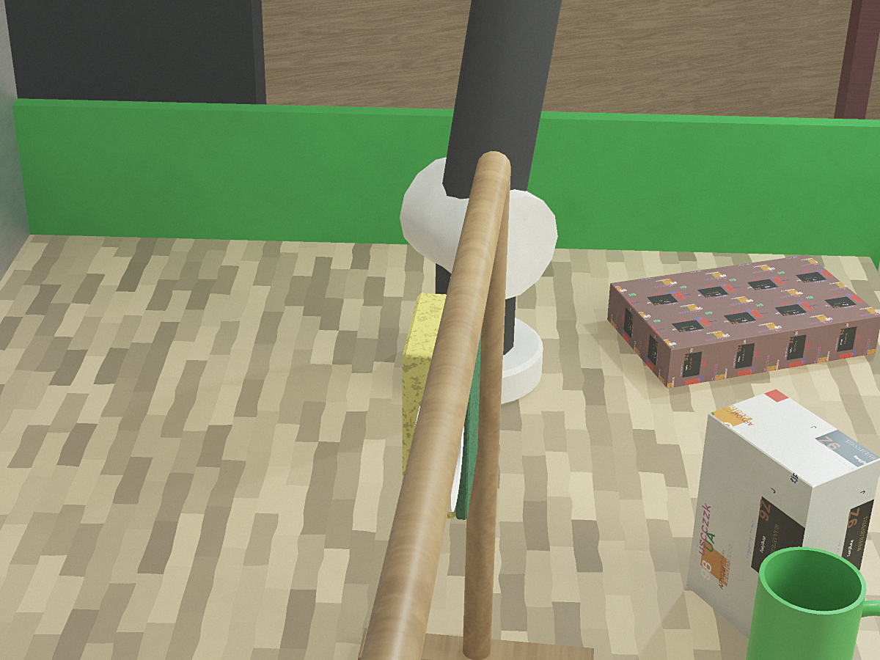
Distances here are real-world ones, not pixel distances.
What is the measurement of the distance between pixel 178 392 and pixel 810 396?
56.9 centimetres

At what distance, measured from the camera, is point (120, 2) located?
7.811ft

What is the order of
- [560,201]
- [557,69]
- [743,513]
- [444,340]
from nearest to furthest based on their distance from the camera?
1. [444,340]
2. [743,513]
3. [560,201]
4. [557,69]

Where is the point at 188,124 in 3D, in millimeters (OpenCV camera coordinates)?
(-261, -213, 1504)

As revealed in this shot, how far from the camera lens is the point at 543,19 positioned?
115.7cm

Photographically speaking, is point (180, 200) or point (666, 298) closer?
point (666, 298)

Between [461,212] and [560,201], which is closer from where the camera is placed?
[461,212]

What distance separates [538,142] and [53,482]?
2.025 ft

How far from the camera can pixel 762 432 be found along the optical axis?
38.53 inches

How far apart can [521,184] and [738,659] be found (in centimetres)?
43.5

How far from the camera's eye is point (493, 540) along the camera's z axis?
3.088 feet

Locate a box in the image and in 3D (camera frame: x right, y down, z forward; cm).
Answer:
(741,320), at (28.0, -0.9, 134.4)

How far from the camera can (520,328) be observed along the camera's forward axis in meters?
1.337

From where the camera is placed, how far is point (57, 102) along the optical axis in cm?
150.9

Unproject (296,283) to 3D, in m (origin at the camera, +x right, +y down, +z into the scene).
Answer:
(-0.147, -0.048, 1.483)

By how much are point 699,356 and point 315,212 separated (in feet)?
1.521

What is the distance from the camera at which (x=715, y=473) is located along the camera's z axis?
1.009 m

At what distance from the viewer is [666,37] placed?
384.4 cm
